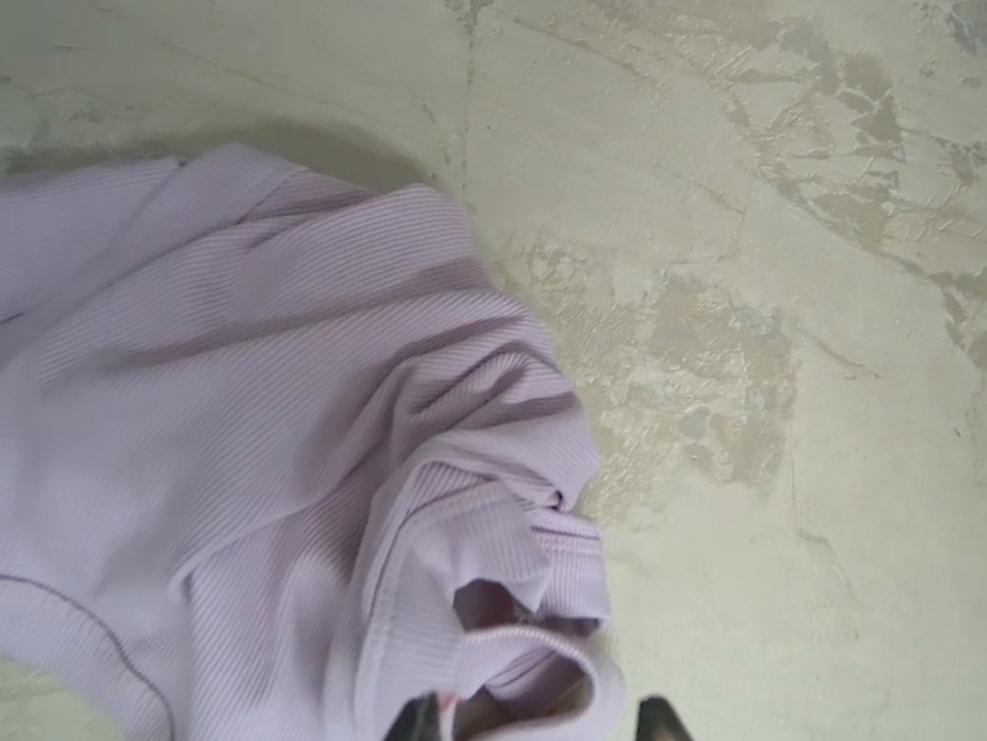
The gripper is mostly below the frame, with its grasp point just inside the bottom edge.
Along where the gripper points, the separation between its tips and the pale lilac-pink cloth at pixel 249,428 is 8.4 centimeters.
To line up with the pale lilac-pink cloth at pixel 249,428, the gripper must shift left.
